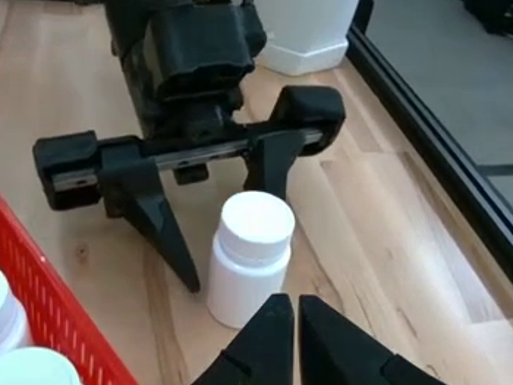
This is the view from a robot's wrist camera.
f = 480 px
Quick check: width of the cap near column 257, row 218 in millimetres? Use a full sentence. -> The physical width of the cap near column 257, row 218 comes out to 34 mm.
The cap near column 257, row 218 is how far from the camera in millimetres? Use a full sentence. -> From the viewpoint of this photo, the cap near column 257, row 218 is 227 mm away.
